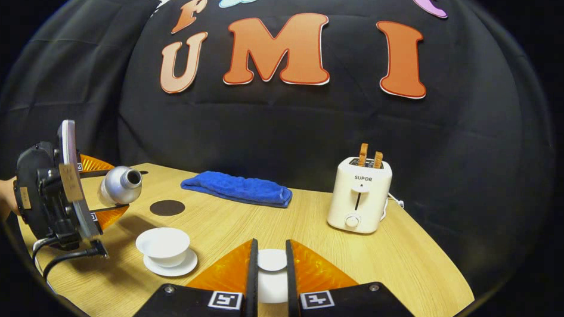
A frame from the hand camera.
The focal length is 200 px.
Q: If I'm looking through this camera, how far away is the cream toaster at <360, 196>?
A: 35.7 cm.
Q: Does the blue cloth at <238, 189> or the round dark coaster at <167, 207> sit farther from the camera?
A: The blue cloth.
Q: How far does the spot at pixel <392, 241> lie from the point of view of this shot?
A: 32.8 cm.
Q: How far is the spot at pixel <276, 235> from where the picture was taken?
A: 37.9 cm.
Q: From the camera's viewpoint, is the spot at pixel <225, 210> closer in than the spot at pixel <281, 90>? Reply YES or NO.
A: YES.
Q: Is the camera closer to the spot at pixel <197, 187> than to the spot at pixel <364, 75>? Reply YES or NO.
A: NO.
